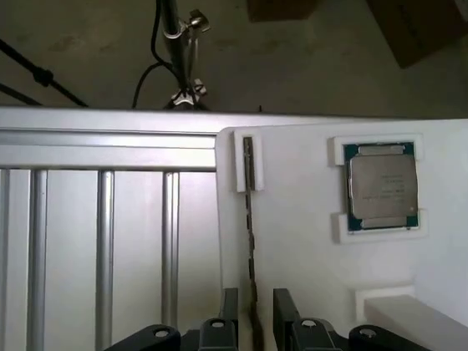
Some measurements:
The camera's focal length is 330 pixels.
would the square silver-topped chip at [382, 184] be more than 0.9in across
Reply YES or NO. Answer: YES
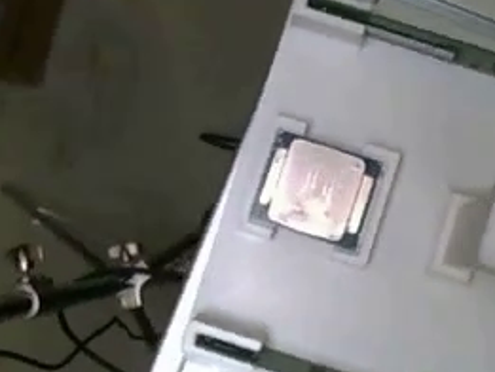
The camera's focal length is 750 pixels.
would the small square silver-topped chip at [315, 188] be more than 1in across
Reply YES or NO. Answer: YES
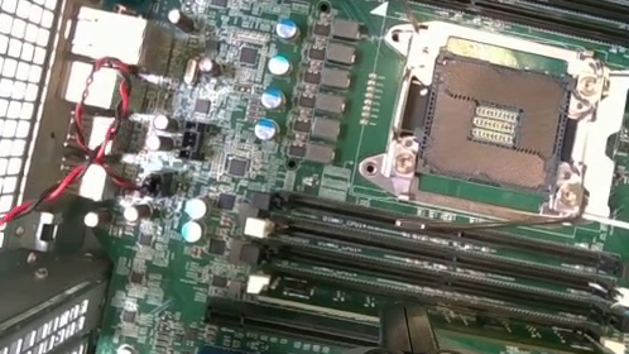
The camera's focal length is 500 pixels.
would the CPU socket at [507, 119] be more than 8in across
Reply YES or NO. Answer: NO
